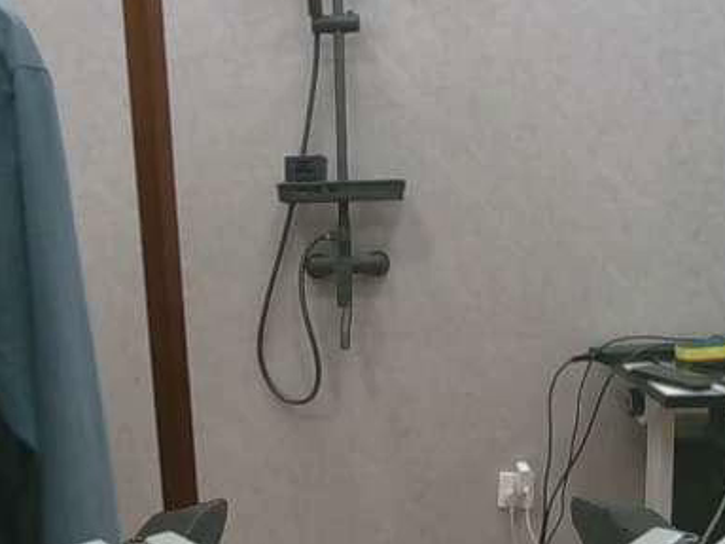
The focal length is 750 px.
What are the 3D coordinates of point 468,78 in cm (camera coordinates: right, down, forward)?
(23.6, -42.6, 170.5)

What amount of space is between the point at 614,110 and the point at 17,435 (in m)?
1.489

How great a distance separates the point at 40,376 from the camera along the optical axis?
52.2 centimetres

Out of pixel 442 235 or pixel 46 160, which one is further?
pixel 442 235

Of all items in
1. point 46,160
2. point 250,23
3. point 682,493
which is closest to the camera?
point 46,160

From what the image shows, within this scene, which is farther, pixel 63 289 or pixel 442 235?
pixel 442 235

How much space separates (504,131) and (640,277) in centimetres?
45.3

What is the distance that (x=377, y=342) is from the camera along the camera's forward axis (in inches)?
68.84

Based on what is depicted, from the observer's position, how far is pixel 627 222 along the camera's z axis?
66.83 inches

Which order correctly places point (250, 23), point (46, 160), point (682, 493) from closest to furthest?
1. point (46, 160)
2. point (682, 493)
3. point (250, 23)

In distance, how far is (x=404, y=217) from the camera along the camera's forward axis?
173.0 cm

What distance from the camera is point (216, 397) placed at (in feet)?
5.838

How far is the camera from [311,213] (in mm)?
1731

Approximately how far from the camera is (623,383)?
1696mm

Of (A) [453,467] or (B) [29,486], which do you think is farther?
(A) [453,467]

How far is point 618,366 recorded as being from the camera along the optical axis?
144.2 cm

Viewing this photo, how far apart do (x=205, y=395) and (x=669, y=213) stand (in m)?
1.153

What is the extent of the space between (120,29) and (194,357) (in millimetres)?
762

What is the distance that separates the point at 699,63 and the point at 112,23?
4.294ft

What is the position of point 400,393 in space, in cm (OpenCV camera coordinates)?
(9.0, 28.8, 175.1)

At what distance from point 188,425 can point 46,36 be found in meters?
1.155

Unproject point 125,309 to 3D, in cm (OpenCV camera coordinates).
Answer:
(-56.5, 9.2, 178.3)

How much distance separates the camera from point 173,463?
99.1cm
